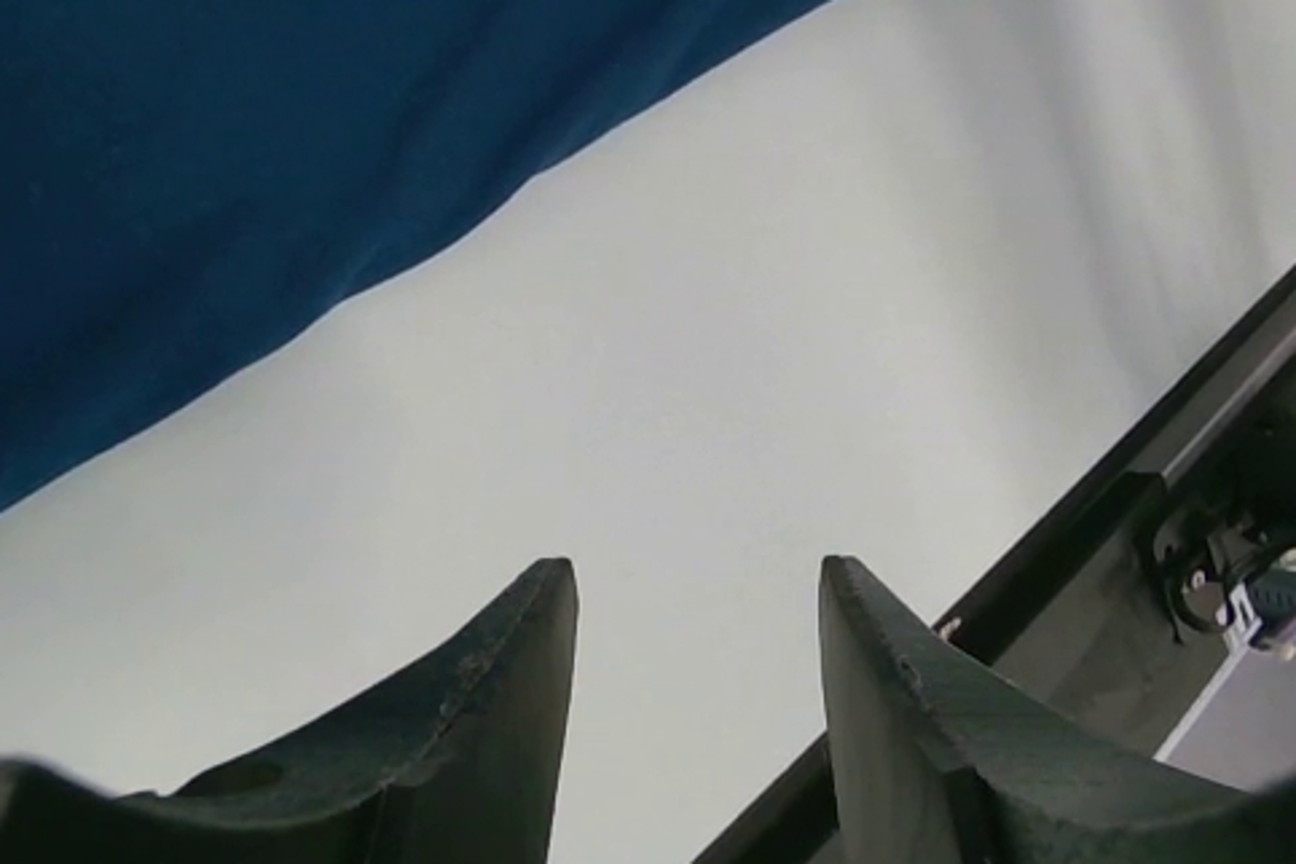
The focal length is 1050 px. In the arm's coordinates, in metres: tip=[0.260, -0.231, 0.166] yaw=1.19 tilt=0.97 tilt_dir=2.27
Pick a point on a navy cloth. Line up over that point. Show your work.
Navy cloth: at (186, 71)
Going straight down, the gripper lands at: (361, 496)
Gap right in the image ~ -0.042 m
Gap up in the image ~ 0.104 m
Image right, in the arm's axes = (cos(yaw), sin(yaw)) = (cos(1.19), sin(1.19)) = (0.372, 0.928)
Image up, in the arm's axes = (-sin(yaw), cos(yaw)) = (-0.928, 0.372)
Move = gap right * image right + gap up * image up = -0.042 * (0.372, 0.928) + 0.104 * (-0.928, 0.372) = (-0.112, 0.000) m
Goal = tip + move = (0.260, -0.231) + (-0.112, 0.000) = (0.148, -0.231) m
Length of the move = sqrt((-0.112)**2 + 0.000**2) = 0.112 m
Lined up already (within 0.02 m)? 0.112 >= 0.02, so no
